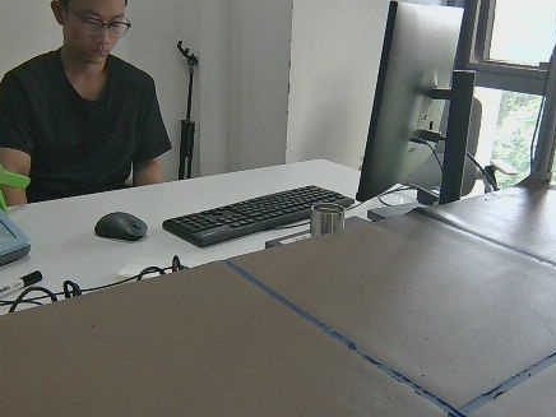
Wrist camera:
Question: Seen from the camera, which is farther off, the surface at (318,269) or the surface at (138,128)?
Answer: the surface at (138,128)

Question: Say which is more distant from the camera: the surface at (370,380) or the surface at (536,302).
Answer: the surface at (536,302)

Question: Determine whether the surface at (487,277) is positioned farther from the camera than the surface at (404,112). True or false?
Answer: false

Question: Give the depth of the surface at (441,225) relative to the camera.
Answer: 1005 millimetres

